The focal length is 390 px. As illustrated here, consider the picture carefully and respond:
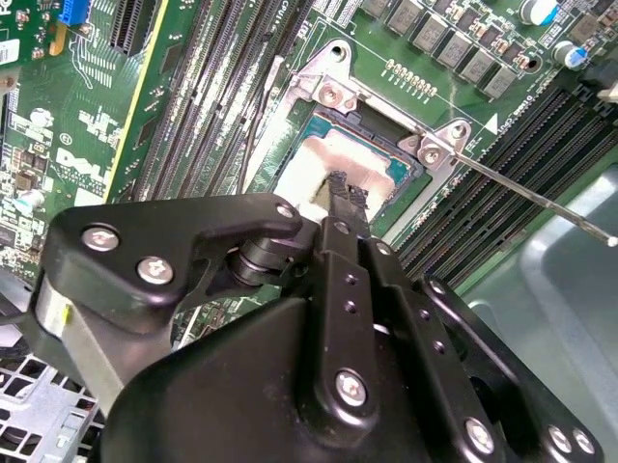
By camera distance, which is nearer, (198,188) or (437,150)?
(437,150)

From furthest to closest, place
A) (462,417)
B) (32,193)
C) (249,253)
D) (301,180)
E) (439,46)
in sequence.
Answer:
(32,193)
(301,180)
(439,46)
(249,253)
(462,417)

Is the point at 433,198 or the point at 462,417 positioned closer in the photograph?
the point at 462,417

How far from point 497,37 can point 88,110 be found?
15.8 centimetres

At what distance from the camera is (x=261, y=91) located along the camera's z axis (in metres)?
0.145

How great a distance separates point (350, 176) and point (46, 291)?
0.113 m

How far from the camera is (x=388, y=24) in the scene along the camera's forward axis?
126 mm

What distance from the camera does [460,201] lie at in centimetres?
16.3

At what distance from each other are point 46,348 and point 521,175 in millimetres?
169

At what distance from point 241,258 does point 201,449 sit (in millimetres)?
63

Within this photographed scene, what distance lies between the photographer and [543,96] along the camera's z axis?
0.141 m

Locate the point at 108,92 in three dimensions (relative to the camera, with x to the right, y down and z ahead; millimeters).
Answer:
(-79, -54, 150)

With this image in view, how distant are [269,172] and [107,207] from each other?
0.091 metres

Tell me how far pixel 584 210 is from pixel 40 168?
9.45 inches

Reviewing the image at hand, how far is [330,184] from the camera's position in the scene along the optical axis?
0.147m

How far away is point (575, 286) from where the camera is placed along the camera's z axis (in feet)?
0.492

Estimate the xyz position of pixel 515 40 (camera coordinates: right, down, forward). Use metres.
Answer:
(0.072, -0.065, 0.131)

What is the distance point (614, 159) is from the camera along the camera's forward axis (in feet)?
0.503

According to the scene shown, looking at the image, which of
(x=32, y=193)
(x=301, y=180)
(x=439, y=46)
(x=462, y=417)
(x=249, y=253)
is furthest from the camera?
(x=32, y=193)

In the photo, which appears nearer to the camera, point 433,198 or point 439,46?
point 439,46

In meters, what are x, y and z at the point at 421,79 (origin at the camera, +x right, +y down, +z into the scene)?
(0.042, -0.055, 0.140)

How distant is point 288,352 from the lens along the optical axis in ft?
0.235

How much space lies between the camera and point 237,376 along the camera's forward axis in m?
0.062
